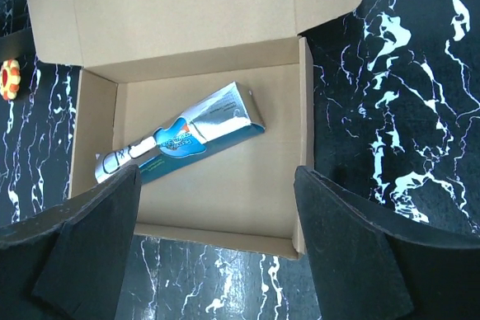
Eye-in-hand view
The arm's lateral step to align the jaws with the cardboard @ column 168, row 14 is 1.9 inches to the left.
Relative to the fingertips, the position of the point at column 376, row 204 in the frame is lower.
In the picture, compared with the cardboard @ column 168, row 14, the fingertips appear lower.
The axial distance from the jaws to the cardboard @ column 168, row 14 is 8.5 inches.
